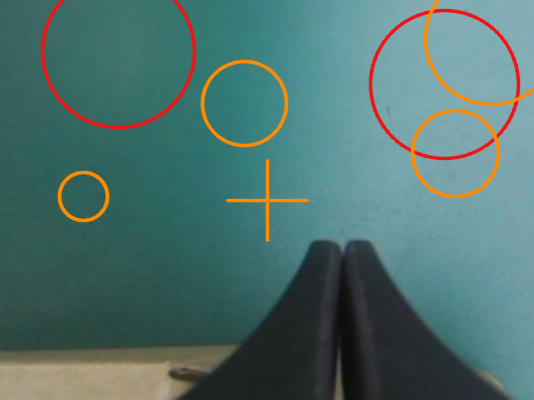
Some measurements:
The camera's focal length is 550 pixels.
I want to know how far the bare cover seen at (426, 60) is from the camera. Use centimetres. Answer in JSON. {"result_cm": 38.0}
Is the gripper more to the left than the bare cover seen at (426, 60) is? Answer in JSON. {"result": true}
